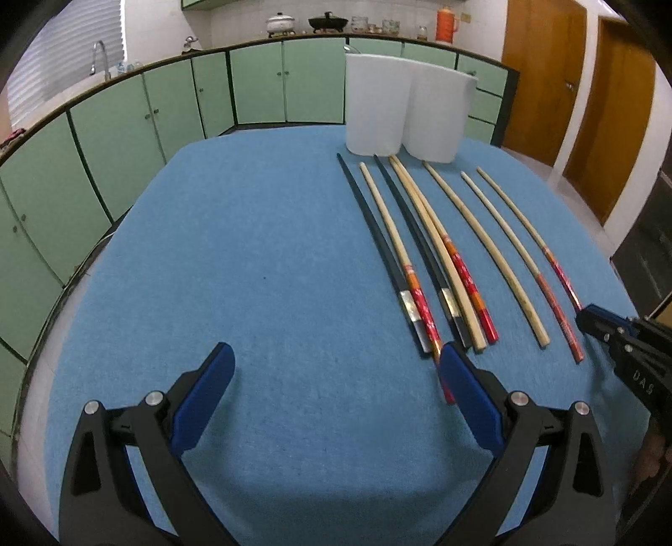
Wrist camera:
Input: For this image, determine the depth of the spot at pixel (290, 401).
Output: 11.0 centimetres.
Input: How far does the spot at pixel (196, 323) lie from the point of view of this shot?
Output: The depth is 13.5 centimetres.
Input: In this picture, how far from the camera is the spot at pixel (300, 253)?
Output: The camera is 17.2 centimetres from the spot at pixel (300, 253).
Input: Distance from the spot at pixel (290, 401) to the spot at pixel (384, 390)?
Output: It comes to 4.6 centimetres.
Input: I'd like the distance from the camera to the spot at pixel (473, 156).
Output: Around 31.4 centimetres.
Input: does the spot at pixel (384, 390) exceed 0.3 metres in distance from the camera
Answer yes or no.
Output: No
